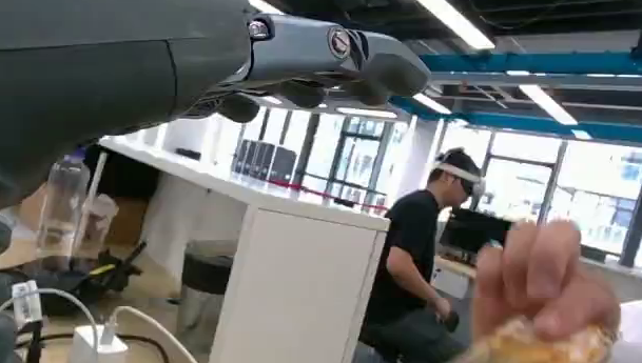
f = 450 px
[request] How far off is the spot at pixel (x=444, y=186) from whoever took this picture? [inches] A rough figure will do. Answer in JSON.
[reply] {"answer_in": 76}
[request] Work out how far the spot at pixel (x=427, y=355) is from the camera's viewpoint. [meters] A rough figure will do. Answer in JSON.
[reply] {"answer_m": 1.77}
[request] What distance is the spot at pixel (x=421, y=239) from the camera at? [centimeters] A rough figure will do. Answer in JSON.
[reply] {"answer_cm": 184}
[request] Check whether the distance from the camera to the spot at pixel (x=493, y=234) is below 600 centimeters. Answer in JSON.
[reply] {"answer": true}
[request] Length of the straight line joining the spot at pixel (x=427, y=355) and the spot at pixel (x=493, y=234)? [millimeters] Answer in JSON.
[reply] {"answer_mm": 1283}
